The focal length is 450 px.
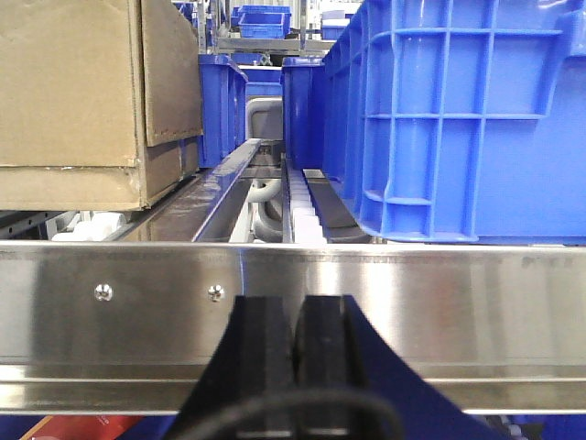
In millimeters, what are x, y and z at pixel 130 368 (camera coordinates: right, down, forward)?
(-87, 89, 243)

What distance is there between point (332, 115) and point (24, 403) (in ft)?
1.43

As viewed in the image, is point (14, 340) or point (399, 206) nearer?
point (14, 340)

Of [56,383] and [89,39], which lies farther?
[89,39]

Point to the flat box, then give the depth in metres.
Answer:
[74, 188], 0.382 metres

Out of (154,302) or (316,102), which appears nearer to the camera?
(154,302)

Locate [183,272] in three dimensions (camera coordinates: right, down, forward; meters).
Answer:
(-0.058, 0.037, 0.242)

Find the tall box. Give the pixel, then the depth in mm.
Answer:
[74, 82], 359 mm

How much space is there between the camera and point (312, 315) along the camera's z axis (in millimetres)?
102

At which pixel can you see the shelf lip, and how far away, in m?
[439,303], 0.245 m

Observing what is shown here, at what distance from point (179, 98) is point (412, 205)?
1.051ft

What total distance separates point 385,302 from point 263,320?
158 millimetres

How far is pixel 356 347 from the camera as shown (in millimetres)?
89

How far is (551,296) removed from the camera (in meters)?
0.25

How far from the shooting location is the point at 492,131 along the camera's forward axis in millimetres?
286

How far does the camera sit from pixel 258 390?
0.256 feet

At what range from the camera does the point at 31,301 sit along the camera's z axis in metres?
0.24

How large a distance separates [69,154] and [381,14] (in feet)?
0.87

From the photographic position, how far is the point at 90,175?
380 mm

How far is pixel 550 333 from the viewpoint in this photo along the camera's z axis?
9.74 inches
